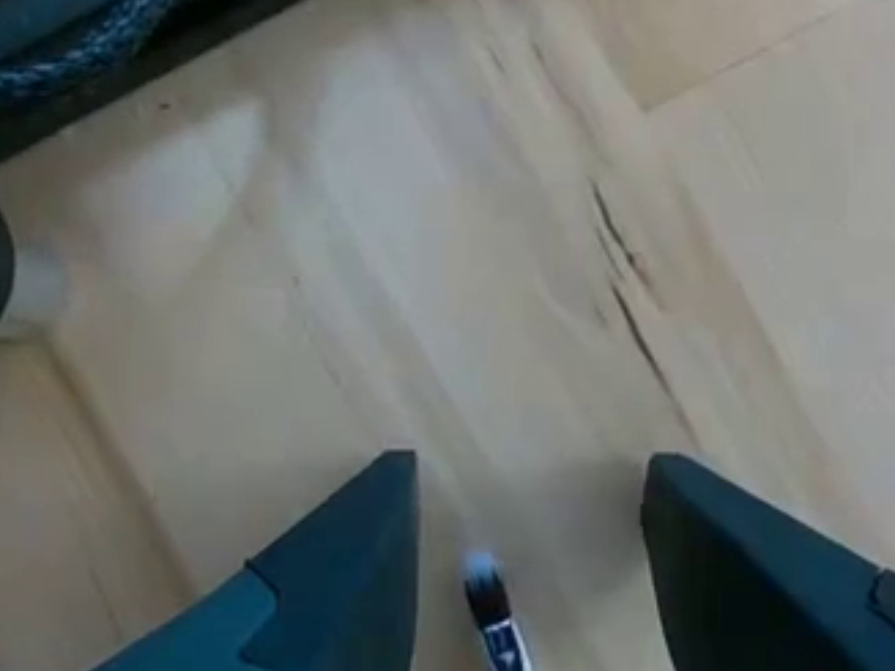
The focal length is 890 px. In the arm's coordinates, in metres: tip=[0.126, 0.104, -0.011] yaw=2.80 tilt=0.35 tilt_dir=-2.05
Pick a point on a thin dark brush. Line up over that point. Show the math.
Thin dark brush: pixel (488, 595)
Spot straight below the gripper: (548, 501)
Gap right in the picture ≈ -0.008 m
Gap up in the picture ≈ -0.011 m
Picture right, in the arm's axes = (cos(yaw), sin(yaw)) = (cos(2.80), sin(2.80)) = (-0.942, 0.335)
Picture up, in the arm's axes = (-sin(yaw), cos(yaw)) = (-0.335, -0.942)
Move = gap right × picture right + gap up × picture up = -0.008 × (-0.942, 0.335) + (-0.011) × (-0.335, -0.942) = (0.011, 0.008) m
Target = tip + move = (0.126, 0.104) + (0.011, 0.008) = (0.137, 0.112) m
Length of the move = √(0.011² + 0.008²) = 0.014 m
Lined up to begin with (within 0.02 m)? 0.014 < 0.02, so yes
